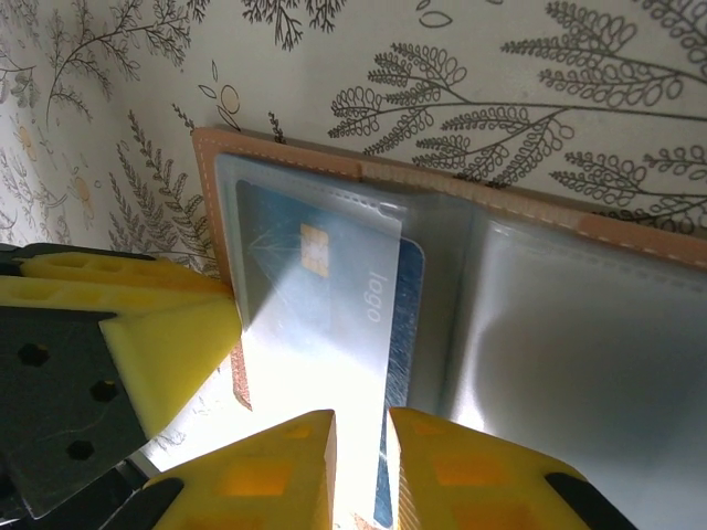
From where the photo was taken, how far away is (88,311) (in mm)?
106

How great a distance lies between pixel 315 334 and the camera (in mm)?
116

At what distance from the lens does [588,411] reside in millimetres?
79

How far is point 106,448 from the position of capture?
112mm

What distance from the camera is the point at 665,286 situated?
0.06 meters

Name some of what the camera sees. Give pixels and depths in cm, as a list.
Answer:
- blue credit card (322, 299): 10.8 cm

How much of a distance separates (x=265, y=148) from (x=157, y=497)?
0.262 ft

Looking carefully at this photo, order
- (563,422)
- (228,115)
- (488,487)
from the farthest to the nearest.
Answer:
1. (228,115)
2. (563,422)
3. (488,487)

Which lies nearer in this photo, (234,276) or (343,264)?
(343,264)

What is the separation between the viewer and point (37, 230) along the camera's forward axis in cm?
26.7

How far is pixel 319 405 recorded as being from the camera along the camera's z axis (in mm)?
127

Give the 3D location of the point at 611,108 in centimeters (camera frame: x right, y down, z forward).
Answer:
(3.8, -2.3, 6.4)

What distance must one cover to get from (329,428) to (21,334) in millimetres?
76

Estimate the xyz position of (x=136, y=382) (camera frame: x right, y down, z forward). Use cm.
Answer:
(-5.6, 3.0, 11.0)

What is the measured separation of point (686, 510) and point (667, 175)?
0.06 metres

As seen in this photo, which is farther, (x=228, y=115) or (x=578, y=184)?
(x=228, y=115)

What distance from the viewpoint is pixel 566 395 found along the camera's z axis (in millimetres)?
80
